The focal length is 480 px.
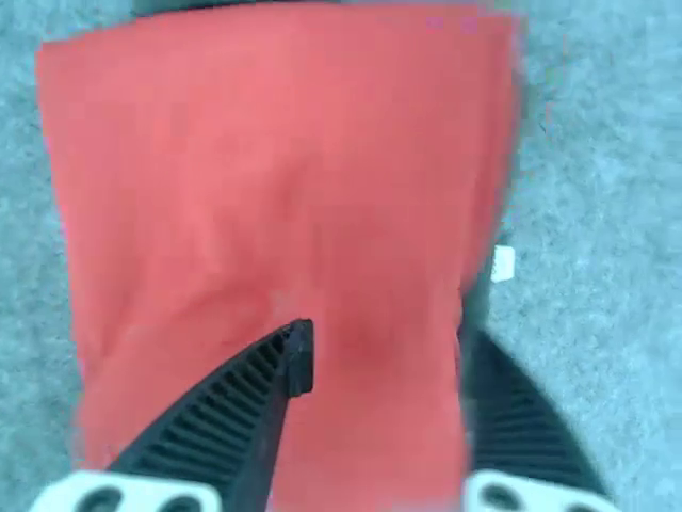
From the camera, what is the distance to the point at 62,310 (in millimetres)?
190

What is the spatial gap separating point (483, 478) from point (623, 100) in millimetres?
226

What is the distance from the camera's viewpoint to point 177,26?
167 millimetres

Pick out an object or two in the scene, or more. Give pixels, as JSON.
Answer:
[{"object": "red shirt", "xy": [278, 172]}]

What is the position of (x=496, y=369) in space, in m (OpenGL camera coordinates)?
(0.032, -0.025, -0.107)

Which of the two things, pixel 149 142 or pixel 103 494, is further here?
pixel 149 142

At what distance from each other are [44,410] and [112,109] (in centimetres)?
12.4

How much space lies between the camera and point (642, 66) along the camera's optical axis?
235 millimetres

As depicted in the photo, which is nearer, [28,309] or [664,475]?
[28,309]

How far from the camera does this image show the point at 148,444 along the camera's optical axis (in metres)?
0.08

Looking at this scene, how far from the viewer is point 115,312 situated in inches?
7.02

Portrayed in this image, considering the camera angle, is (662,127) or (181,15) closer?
(181,15)

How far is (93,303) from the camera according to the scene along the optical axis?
7.01 inches

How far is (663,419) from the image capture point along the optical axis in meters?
0.27

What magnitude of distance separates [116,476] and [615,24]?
10.48 inches

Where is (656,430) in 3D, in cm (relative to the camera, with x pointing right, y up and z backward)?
(17.5, -9.9, -27.5)

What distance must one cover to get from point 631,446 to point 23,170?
32.7 centimetres

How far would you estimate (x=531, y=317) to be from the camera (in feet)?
0.80
